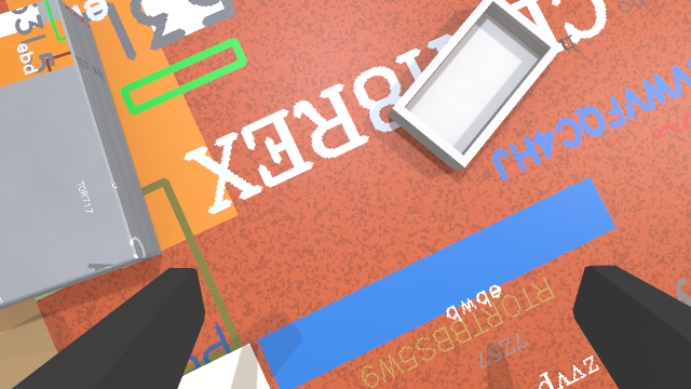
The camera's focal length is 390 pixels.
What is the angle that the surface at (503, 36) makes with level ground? 1 degree.
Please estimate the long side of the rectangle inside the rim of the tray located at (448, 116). 0.06 meters.
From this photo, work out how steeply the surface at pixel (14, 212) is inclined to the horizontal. 0 degrees.
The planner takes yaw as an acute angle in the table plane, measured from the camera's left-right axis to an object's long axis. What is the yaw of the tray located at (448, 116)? 50 degrees.
